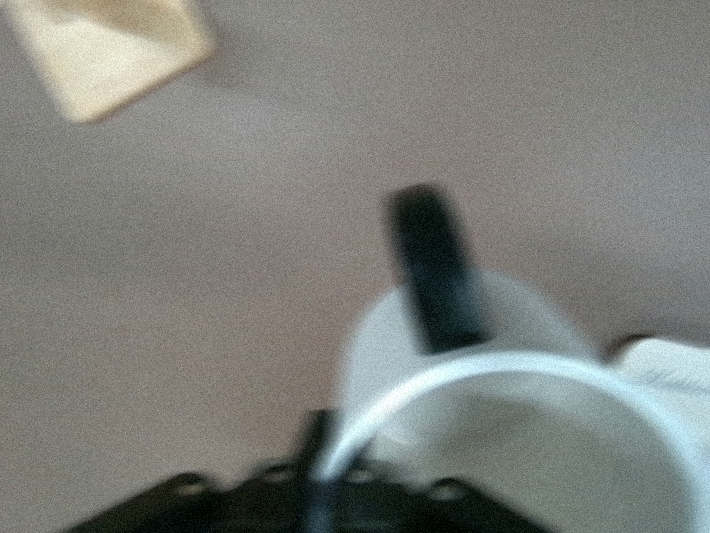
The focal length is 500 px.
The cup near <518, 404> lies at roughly 20 centimeters from the camera.
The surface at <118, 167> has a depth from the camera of 51 centimeters.
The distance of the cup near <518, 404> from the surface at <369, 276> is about 32 centimeters.
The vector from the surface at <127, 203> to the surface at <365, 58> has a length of 28 centimeters.
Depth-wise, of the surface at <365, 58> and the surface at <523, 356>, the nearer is the surface at <523, 356>.
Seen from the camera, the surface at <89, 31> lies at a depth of 48 centimeters.
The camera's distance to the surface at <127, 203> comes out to 52 centimeters.
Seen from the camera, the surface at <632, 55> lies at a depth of 45 centimeters.
